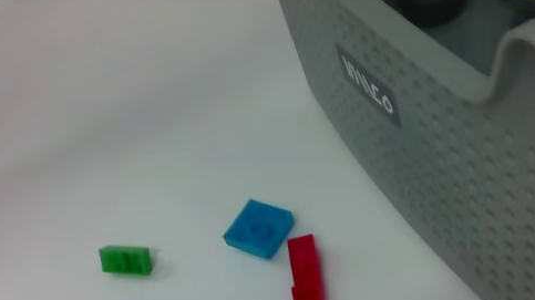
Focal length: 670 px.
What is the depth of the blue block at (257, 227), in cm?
43.0
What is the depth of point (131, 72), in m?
0.563
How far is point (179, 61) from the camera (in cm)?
55.1
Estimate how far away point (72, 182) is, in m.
0.501
